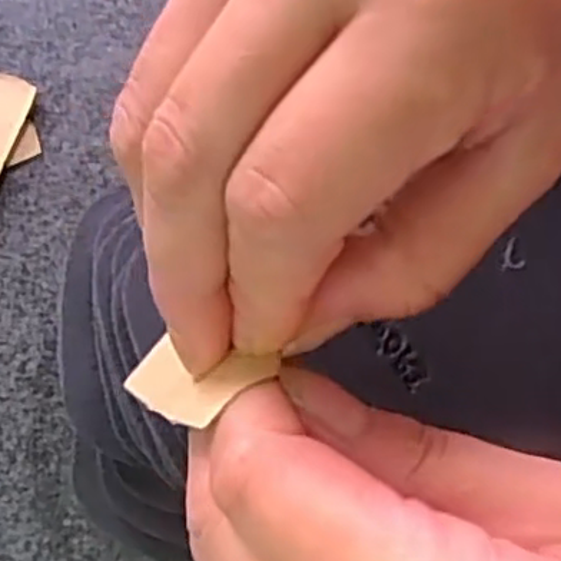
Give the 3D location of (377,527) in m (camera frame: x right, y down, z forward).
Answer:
(0.015, 0.040, 0.145)

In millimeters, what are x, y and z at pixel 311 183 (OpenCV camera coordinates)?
(4, -15, 137)

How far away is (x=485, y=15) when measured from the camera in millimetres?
129

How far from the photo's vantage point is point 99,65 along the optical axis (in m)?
0.320

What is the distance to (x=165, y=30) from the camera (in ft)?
0.522

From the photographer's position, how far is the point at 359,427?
17.3 centimetres

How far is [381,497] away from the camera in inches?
5.92

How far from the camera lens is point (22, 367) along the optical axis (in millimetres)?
293

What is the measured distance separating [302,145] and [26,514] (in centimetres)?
19.4

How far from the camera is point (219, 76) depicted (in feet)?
0.464

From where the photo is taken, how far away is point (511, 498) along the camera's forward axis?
0.167 metres

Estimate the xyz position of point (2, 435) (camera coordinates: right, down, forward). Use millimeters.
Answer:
(-91, 51, 288)

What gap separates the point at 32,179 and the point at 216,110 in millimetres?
184

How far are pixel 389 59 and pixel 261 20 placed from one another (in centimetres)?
2.2

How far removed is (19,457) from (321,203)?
0.186 meters

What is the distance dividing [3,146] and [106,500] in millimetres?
124

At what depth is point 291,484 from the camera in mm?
151
